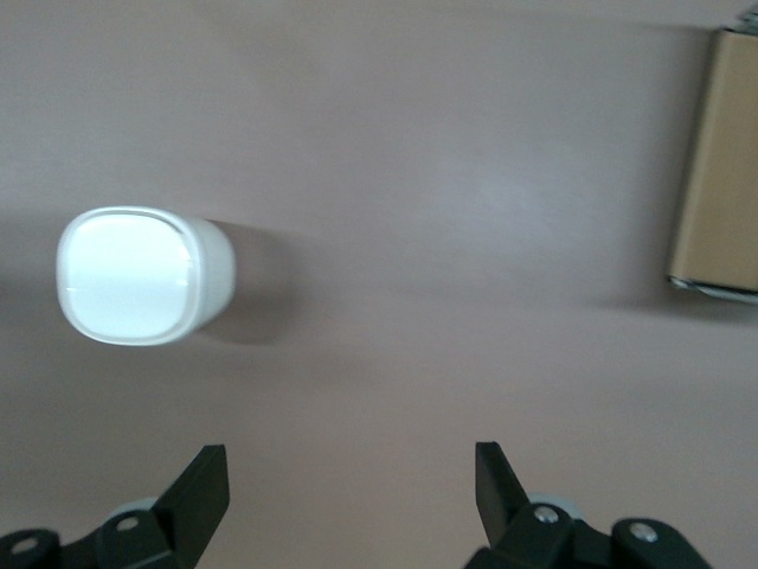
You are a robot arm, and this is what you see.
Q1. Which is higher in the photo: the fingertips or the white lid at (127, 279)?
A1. the white lid at (127, 279)

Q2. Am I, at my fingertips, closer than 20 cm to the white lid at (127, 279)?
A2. no

